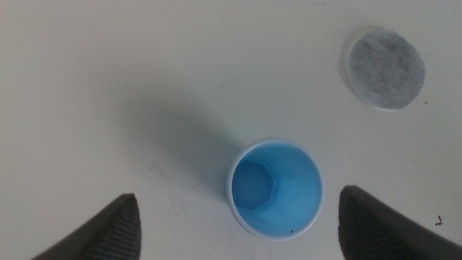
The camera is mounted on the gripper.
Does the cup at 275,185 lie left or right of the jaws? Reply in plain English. In this image, the cup at 275,185 sits on the gripper's right.
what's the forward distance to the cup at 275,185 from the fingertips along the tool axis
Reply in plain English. For the fingertips to be even with the cup at 275,185, the arm must advance 15.7 centimeters.
